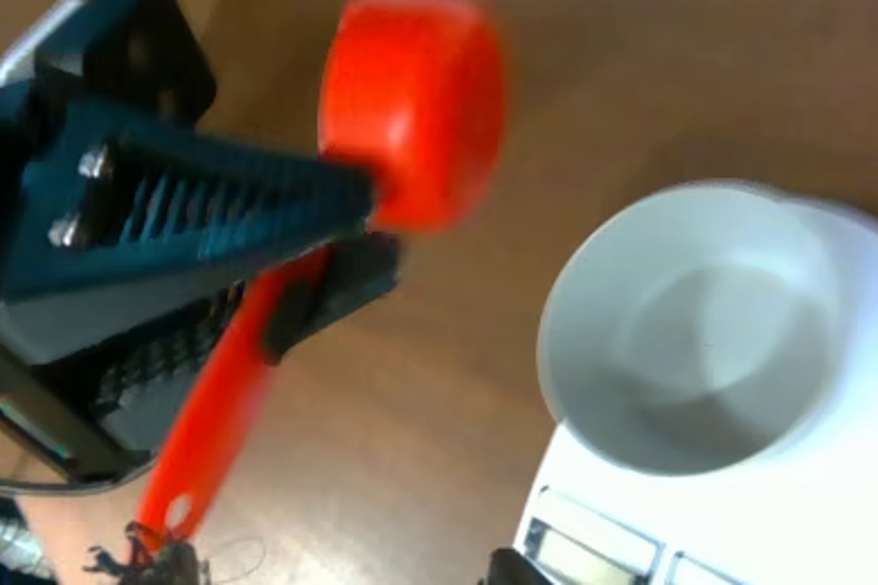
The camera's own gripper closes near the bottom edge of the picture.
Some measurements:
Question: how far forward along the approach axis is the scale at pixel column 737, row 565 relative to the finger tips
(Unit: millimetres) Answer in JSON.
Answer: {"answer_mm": 158}

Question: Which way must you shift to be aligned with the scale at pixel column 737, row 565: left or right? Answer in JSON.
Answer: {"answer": "right"}

